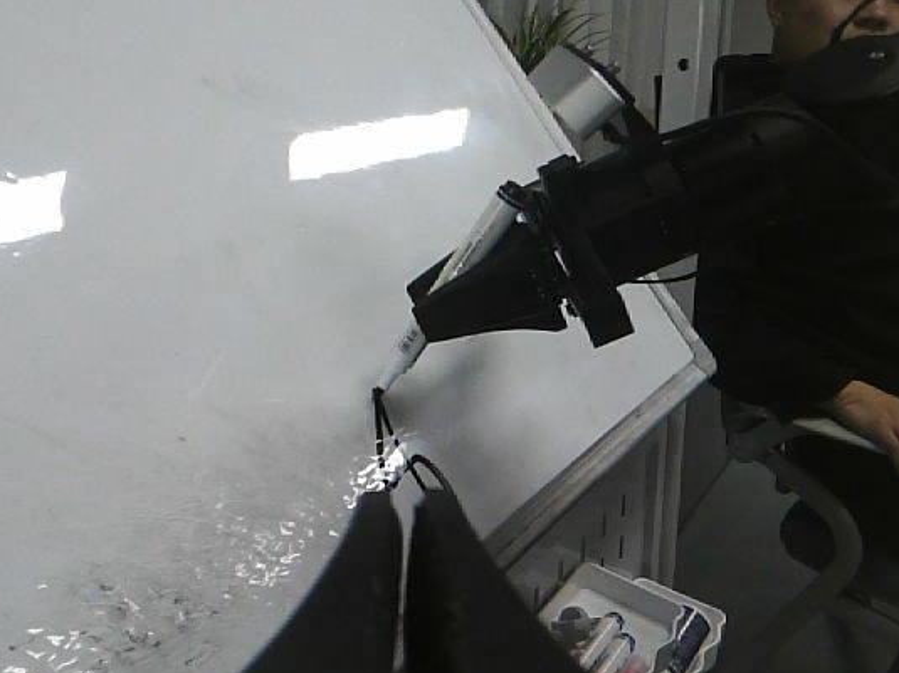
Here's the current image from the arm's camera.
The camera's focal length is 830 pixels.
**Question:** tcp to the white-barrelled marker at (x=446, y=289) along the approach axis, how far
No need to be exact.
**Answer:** 11 inches.

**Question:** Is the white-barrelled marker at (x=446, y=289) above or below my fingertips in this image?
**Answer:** Above.

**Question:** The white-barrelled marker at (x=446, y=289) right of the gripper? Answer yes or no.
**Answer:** Yes.

